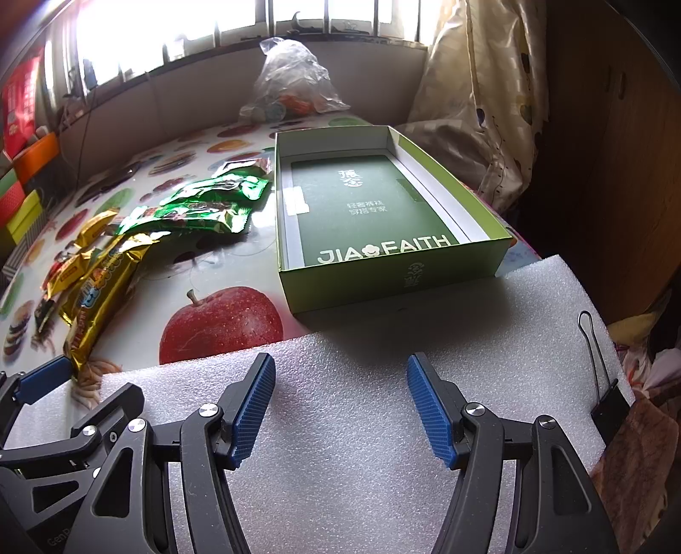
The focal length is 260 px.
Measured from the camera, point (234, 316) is 0.151 metres away.
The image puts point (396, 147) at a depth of 0.285 metres.
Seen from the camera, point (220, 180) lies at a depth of 0.242 metres.
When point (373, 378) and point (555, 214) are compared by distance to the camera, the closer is point (373, 378).
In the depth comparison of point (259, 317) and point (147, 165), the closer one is point (259, 317).
